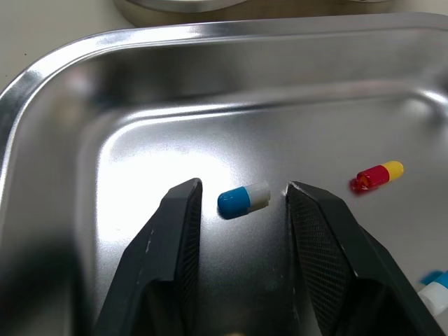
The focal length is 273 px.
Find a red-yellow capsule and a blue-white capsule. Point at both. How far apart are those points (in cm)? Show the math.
Red-yellow capsule: pixel (378, 174), depth ~ 10.7 cm
Blue-white capsule: pixel (243, 198), depth ~ 10.2 cm
Offset in the image plane ~ 5.5 cm
Depth offset = 10.7 - 10.2 = 0.5 cm
Distance = sqrt(offset in the image plane**2 + depth offset**2) = sqrt(5.5**2 + 0.5**2) = 5.5 cm
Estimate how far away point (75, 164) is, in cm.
10.0
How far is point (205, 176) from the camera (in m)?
0.108
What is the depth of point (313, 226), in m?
0.076
